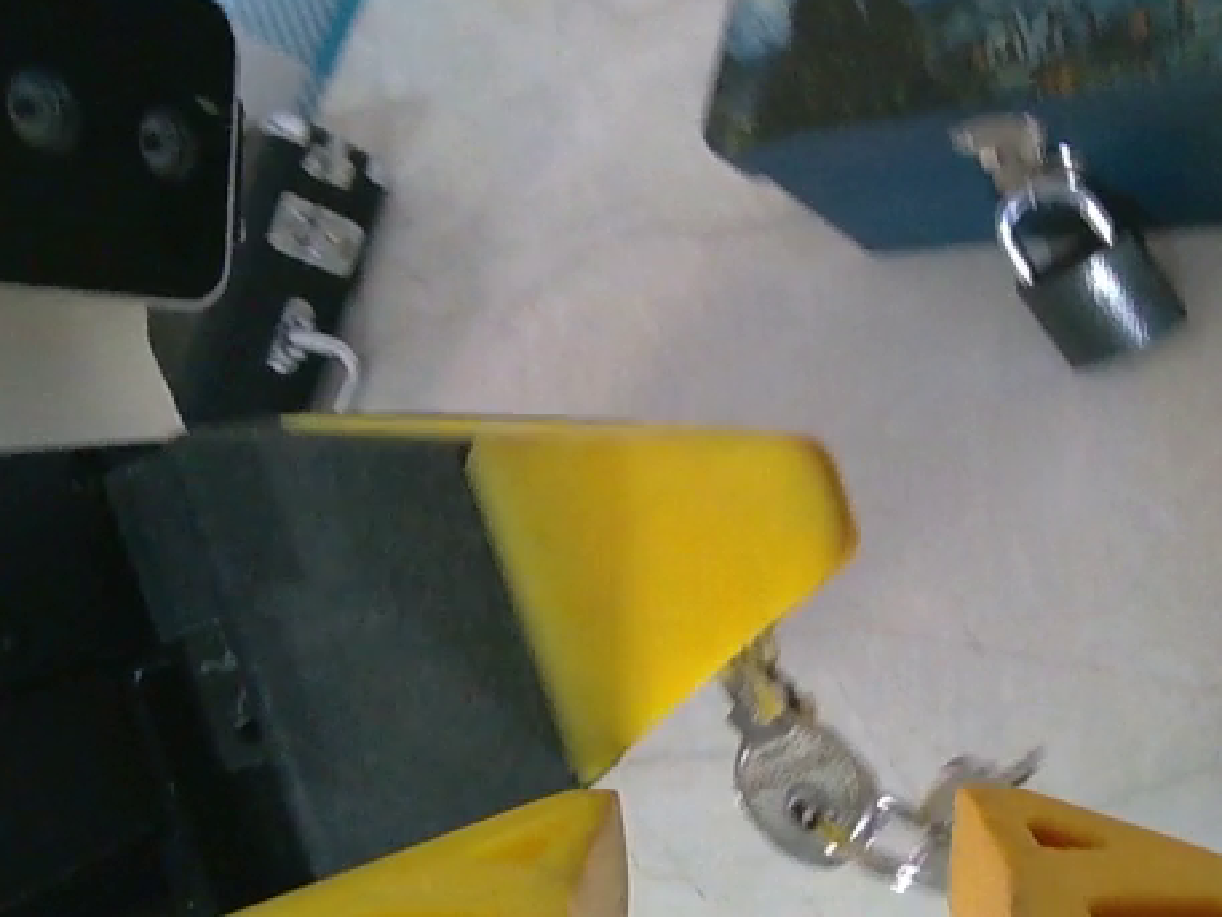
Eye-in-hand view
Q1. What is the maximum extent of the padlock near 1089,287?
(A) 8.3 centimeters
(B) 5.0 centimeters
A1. B

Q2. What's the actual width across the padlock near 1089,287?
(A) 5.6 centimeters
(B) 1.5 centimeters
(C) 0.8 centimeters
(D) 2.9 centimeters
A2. D

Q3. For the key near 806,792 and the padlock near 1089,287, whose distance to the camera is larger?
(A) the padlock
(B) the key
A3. A

